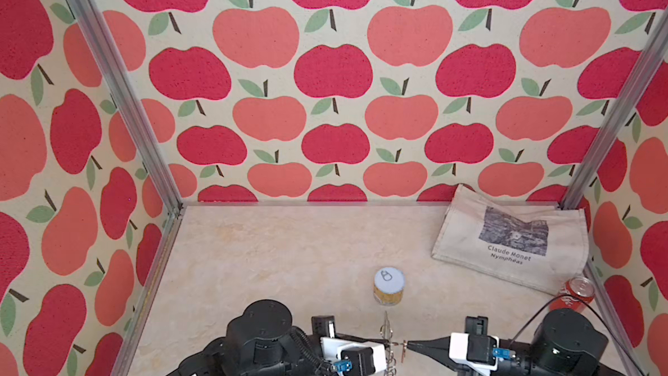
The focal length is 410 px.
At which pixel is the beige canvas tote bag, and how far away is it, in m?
(541, 246), 1.019 m
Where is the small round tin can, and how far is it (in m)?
(389, 282), 0.995 m
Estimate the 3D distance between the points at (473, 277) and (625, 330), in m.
0.38
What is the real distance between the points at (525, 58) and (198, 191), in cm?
96.4
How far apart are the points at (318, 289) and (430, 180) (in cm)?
47.3
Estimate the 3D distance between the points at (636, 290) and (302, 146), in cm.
90.8
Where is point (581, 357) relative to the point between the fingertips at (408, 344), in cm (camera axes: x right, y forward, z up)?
17.6, -11.9, 1.5
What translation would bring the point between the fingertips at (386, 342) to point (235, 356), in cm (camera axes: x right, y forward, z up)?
-18.1, -13.5, 1.7
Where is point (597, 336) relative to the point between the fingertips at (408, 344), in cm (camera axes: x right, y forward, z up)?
19.7, -11.4, 3.8
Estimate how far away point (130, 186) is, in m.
1.08
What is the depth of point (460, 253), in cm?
107.8
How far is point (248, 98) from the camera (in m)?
1.03
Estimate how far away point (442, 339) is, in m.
0.56
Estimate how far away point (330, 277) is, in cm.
107.5
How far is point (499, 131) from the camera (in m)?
1.11
